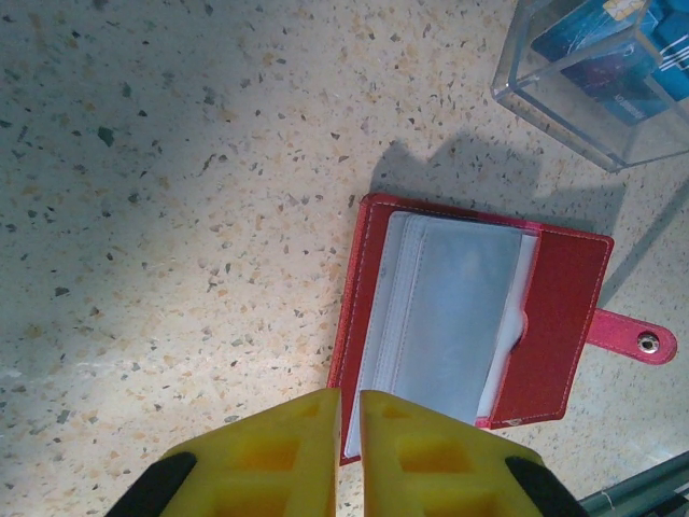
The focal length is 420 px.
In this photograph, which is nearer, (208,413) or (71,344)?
(71,344)

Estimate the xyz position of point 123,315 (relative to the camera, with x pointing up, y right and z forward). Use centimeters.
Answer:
(-1.5, -6.0, 11.2)

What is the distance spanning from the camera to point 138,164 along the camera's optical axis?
0.10m

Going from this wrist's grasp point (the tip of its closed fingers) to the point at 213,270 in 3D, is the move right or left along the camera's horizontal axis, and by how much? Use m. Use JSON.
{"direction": "left", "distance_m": 0.039}

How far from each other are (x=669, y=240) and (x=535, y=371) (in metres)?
0.15

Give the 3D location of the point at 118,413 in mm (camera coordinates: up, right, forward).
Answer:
(-44, -64, 118)

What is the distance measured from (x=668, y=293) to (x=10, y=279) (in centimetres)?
37.3

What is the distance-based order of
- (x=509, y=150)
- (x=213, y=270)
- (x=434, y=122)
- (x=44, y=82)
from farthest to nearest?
(x=509, y=150) > (x=434, y=122) > (x=213, y=270) > (x=44, y=82)

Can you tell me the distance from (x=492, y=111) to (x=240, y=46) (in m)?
0.10

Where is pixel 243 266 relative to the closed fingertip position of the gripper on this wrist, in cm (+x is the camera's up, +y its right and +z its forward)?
(3.2, -3.2, 3.4)

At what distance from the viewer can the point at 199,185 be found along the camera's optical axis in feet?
0.38

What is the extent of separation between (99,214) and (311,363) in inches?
3.25

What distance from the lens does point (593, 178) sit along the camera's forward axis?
21.3 cm

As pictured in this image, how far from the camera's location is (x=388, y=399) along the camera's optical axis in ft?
0.27

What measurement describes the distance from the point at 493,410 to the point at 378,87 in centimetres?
16.0

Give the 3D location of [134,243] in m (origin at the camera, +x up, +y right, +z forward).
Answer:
(0.004, -0.055, 0.109)

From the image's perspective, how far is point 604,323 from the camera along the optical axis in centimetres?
23.6

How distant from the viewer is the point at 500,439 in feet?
0.22

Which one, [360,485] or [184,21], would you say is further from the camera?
[360,485]

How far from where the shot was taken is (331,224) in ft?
0.46

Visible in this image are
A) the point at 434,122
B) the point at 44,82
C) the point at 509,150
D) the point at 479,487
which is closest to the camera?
the point at 479,487

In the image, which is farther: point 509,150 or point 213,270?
point 509,150

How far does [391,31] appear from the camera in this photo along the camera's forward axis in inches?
5.22

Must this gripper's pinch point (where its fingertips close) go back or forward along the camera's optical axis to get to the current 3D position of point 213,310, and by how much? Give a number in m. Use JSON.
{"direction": "forward", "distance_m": 0.032}

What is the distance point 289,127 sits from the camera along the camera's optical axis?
0.12 m

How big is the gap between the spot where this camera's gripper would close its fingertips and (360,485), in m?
0.11

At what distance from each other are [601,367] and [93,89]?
0.31 m
